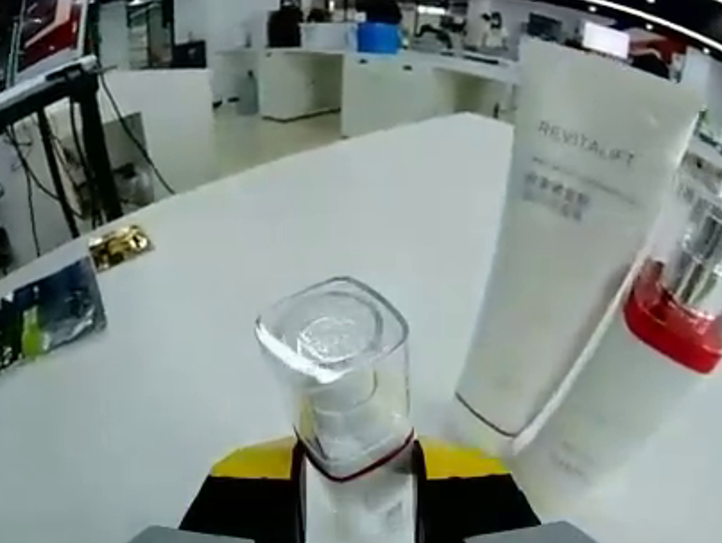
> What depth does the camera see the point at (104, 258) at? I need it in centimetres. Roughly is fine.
30 cm.
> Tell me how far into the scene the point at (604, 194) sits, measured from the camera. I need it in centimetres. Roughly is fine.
9 cm.
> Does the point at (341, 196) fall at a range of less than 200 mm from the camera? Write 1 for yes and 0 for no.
0
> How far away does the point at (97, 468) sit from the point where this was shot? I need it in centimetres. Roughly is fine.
15 cm.
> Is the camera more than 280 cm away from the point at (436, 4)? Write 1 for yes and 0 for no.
1
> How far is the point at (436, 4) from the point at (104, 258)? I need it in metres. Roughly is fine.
6.10 m.
